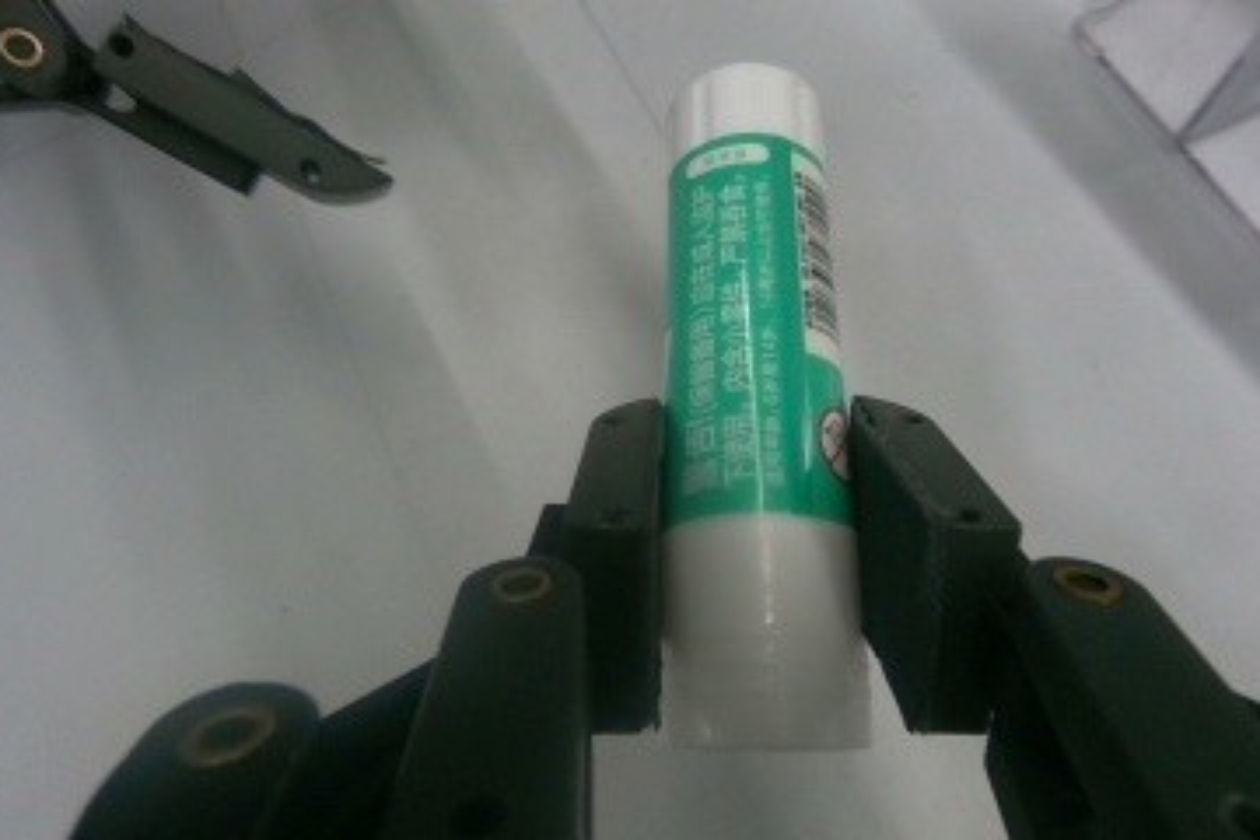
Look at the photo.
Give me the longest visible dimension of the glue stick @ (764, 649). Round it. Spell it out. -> three inches
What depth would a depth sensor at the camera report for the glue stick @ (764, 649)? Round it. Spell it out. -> three inches
